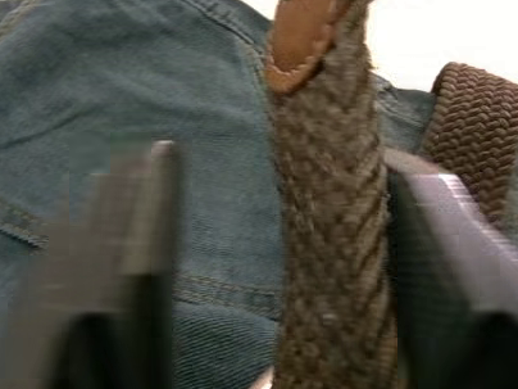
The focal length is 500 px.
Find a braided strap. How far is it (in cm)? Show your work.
Position in the image: (473, 130)
Endpoints: (426, 132), (517, 152)
Apparent span = √((517 − 426)² + (152 − 132)²) = 93 px
Actual span ≈ 3.8 cm
Distance from the camera = focal length × actual span / apparent span = 500 × 3.8 / 93 = 20.4 cm
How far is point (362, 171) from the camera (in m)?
0.071
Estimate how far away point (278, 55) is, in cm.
8.3
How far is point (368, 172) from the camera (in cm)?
7.1
